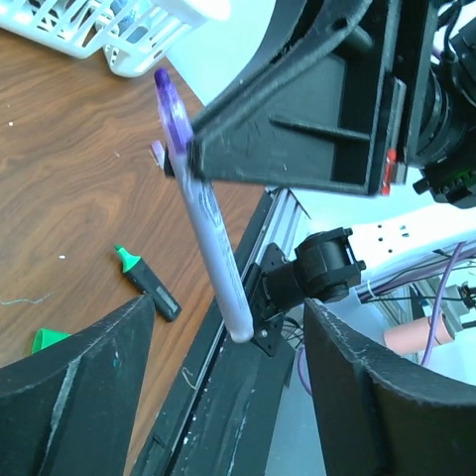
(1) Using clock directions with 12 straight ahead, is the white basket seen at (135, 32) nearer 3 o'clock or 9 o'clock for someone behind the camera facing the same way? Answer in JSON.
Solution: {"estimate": "9 o'clock"}
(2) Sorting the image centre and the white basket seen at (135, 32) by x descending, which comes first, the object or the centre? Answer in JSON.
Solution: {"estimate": "the centre"}
